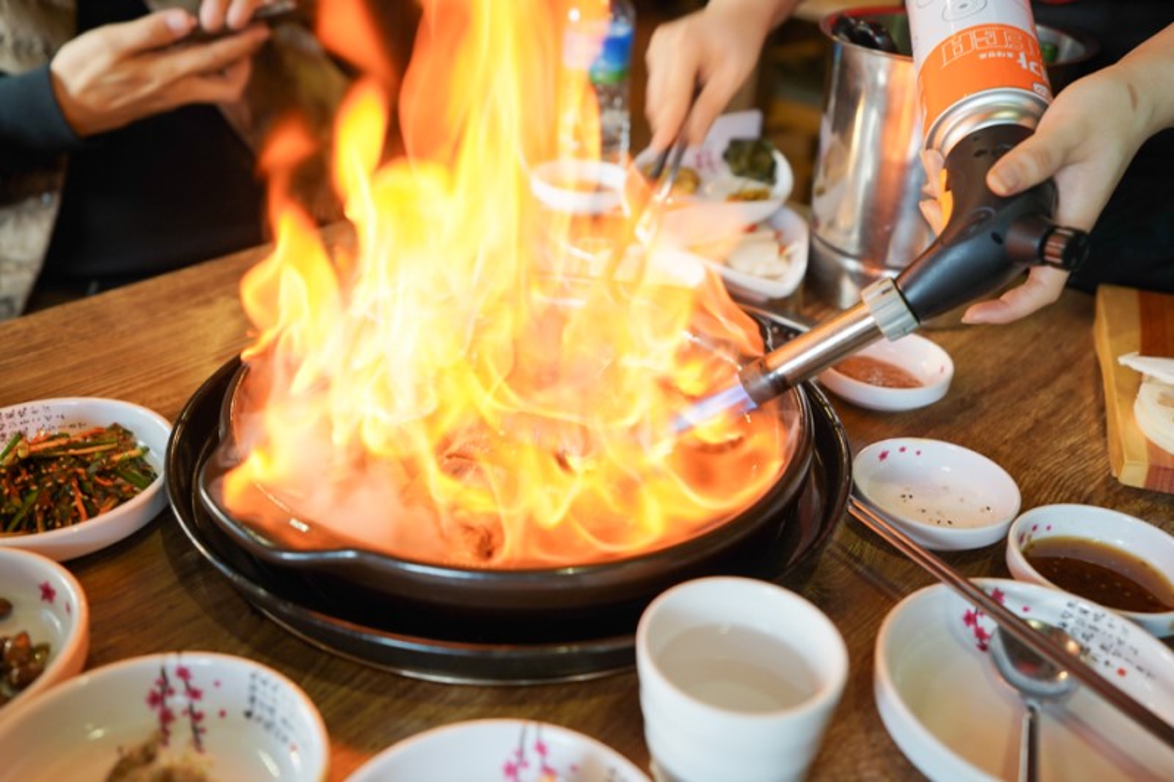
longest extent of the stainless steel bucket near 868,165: 18.5 cm
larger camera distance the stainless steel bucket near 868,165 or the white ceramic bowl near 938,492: The stainless steel bucket
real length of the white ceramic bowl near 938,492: 8.9 cm
